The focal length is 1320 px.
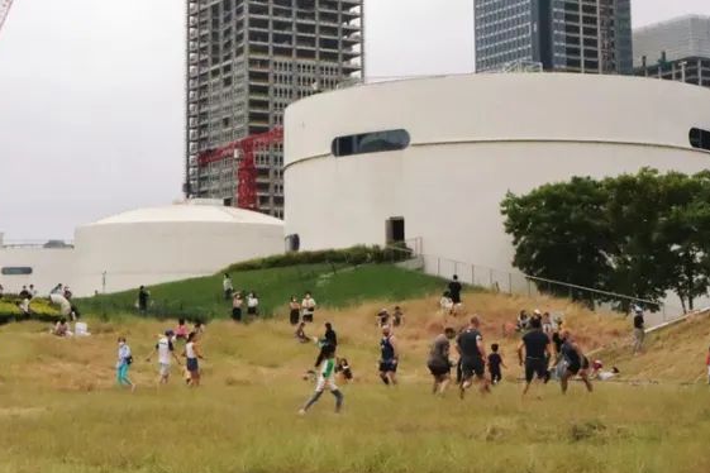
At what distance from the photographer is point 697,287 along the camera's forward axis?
193 ft

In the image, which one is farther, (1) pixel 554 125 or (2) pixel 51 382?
(1) pixel 554 125

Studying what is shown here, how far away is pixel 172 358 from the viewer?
1430 inches

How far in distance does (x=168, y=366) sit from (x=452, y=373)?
25.5 feet

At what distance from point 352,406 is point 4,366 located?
43.9ft

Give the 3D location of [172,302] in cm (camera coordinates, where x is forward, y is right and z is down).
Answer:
(6093, -841, 307)

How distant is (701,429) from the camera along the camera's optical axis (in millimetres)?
18408

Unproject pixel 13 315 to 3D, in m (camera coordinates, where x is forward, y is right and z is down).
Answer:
(44.82, -11.68, 2.72)

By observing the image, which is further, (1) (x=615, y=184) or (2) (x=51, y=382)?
(1) (x=615, y=184)

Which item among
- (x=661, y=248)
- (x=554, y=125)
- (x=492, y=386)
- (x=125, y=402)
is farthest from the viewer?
(x=554, y=125)

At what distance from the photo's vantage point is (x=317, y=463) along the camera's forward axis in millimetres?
14844

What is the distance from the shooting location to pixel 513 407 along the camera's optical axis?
74.7ft

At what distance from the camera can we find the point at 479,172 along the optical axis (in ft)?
237

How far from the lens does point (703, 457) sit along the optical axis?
48.0 feet

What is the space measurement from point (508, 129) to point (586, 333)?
2875 centimetres

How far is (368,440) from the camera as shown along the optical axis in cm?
1687

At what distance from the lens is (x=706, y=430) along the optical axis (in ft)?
59.5

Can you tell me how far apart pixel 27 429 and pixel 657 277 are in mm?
43858

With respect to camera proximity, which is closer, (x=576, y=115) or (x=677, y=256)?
(x=677, y=256)

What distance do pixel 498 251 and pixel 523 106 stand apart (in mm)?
7979

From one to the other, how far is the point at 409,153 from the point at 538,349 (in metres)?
47.5

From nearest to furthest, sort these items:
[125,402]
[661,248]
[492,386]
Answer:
[125,402]
[492,386]
[661,248]

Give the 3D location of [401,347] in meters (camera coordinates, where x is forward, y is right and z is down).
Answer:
(44.24, 1.53, 3.65)
